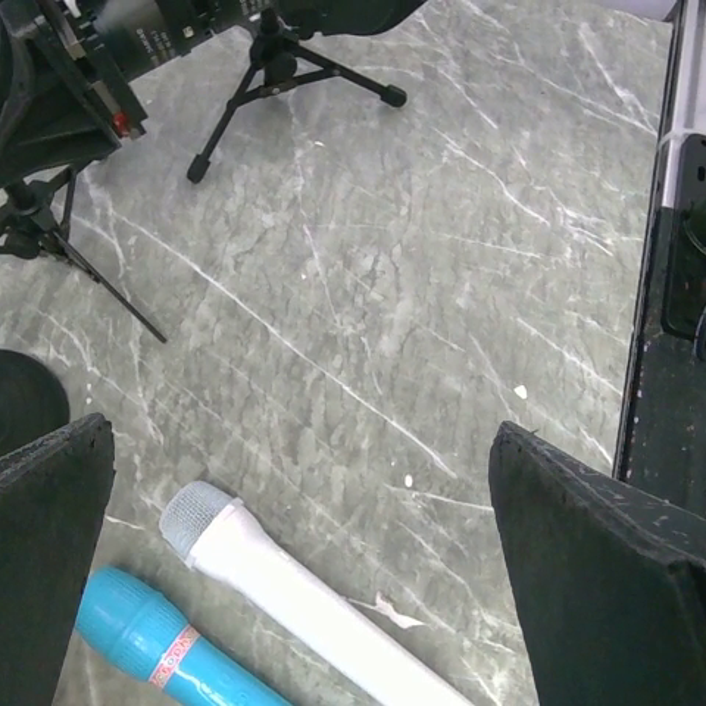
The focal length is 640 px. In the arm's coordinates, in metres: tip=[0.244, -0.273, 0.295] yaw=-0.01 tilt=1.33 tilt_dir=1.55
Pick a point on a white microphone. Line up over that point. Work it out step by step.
White microphone: pixel (294, 589)
Going straight down, the gripper lands at: (308, 569)
Offset right in the image ≈ -0.008 m
Offset up in the image ≈ -0.011 m
Image right, in the arm's axes = (cos(yaw), sin(yaw)) = (cos(-0.01), sin(-0.01)) = (1.000, -0.010)
Image up, in the arm's axes = (-sin(yaw), cos(yaw)) = (0.010, 1.000)
Move = offset right · image right + offset up · image up = -0.008 · (1.000, -0.010) + (-0.011) · (0.010, 1.000) = (-0.008, -0.011) m
Goal = tip + move = (0.244, -0.273) + (-0.008, -0.011) = (0.236, -0.284) m
Distance to move = √((-0.008)² + (-0.011)²) = 0.014 m
Lined up before moving (within 0.02 m)? 0.014 < 0.02, so yes
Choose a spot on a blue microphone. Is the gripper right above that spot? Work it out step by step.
Blue microphone: pixel (162, 647)
Going straight down, the gripper lands at: (308, 569)
Offset right in the image ≈ -0.080 m
Offset up in the image ≈ -0.044 m
Image right, in the arm's axes = (cos(yaw), sin(yaw)) = (cos(-0.01), sin(-0.01)) = (1.000, -0.010)
Image up, in the arm's axes = (-sin(yaw), cos(yaw)) = (0.010, 1.000)
Move = offset right · image right + offset up · image up = -0.080 · (1.000, -0.010) + (-0.044) · (0.010, 1.000) = (-0.080, -0.043) m
Goal = tip + move = (0.244, -0.273) + (-0.080, -0.043) = (0.164, -0.316) m
Distance to move = √((-0.080)² + (-0.043)²) = 0.091 m
Lined up (within 0.02 m)? 0.091 ≥ 0.02, so no
